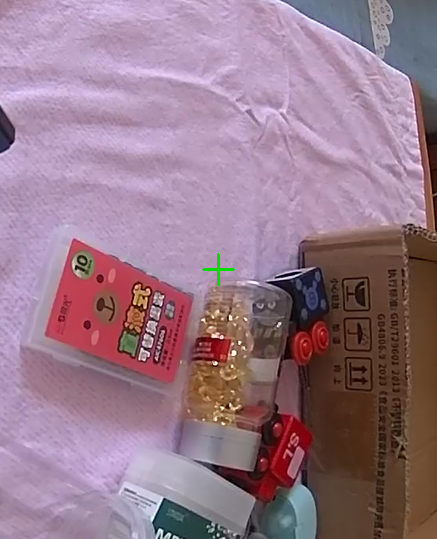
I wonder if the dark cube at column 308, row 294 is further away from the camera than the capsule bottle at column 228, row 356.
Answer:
Yes
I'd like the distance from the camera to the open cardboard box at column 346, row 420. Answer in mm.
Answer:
355 mm
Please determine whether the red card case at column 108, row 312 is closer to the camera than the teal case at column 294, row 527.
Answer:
Yes
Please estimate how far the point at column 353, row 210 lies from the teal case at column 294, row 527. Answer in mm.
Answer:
237 mm
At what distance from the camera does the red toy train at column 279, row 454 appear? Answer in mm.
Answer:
317 mm
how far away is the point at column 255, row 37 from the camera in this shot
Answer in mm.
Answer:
375 mm
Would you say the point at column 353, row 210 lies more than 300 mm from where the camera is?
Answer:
Yes
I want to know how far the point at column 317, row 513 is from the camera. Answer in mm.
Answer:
365 mm
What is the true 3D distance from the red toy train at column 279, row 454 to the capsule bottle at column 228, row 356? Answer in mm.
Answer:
74 mm
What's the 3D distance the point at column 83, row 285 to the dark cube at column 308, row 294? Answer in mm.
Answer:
145 mm
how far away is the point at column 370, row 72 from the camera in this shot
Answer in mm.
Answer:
490 mm
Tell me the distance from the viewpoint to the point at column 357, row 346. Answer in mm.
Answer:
351 mm
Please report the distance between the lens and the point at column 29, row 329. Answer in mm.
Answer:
235 mm
